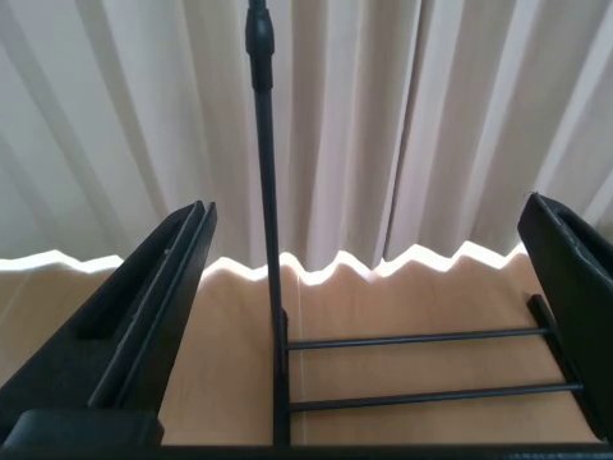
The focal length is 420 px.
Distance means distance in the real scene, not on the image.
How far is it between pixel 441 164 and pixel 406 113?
0.219 meters

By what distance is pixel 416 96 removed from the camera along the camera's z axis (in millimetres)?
940

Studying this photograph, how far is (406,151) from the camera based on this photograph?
103.1 cm

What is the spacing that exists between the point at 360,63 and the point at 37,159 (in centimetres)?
82.9

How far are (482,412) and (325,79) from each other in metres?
0.873

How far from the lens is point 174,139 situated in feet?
3.369

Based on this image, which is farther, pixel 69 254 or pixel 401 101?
pixel 69 254

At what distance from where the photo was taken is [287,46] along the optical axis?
882mm

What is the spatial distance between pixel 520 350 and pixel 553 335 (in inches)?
4.16

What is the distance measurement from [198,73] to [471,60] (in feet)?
2.015

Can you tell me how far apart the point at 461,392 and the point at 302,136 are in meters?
0.753

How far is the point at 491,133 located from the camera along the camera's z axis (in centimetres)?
104.2

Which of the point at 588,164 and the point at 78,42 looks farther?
the point at 588,164

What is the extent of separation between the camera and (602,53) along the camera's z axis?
891 mm

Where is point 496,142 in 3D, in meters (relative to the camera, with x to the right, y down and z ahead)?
(0.511, -0.237, 1.083)

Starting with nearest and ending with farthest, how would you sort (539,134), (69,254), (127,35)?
(127,35) → (539,134) → (69,254)

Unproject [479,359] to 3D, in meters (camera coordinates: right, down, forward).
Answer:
(0.468, 0.349, 1.088)

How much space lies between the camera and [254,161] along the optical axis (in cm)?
105.3

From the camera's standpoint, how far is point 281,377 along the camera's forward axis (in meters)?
1.036

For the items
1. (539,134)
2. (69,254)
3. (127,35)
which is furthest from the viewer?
(69,254)

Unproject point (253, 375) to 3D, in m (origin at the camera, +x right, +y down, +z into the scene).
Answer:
(-0.134, 0.373, 1.083)

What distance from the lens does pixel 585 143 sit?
1067mm

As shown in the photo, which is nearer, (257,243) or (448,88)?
(448,88)
